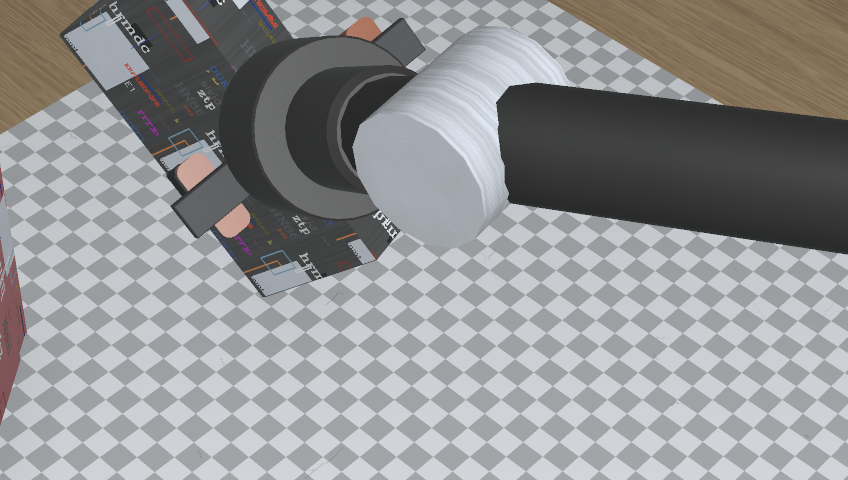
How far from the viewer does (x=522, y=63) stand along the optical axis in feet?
1.987

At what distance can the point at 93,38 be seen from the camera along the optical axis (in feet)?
2.773

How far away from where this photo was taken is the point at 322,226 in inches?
33.37

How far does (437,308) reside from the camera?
930 mm

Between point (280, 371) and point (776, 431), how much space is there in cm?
24.3

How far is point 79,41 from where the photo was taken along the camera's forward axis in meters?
0.852

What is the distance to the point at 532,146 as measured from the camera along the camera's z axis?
0.585 metres

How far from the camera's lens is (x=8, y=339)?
0.864 metres

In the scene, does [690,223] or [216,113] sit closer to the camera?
[690,223]

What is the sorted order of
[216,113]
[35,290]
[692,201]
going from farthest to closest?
[35,290] → [216,113] → [692,201]

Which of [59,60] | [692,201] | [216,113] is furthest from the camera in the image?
[59,60]

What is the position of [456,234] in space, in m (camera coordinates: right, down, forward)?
(0.011, -0.002, 0.603)

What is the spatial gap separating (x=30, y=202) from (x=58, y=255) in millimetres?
43

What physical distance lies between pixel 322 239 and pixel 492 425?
123mm

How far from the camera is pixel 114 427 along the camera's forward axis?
2.845 ft

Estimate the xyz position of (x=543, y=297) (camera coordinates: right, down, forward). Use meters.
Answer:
(0.061, 0.030, 0.939)

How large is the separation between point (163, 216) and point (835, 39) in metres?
1.739

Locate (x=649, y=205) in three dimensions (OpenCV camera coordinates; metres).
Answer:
(0.071, -0.011, 0.573)

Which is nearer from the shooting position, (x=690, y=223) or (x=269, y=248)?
(x=690, y=223)

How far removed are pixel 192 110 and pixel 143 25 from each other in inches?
1.81

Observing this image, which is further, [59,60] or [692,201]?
[59,60]

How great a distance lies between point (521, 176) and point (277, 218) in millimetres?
289

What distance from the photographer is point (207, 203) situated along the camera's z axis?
2.504 ft
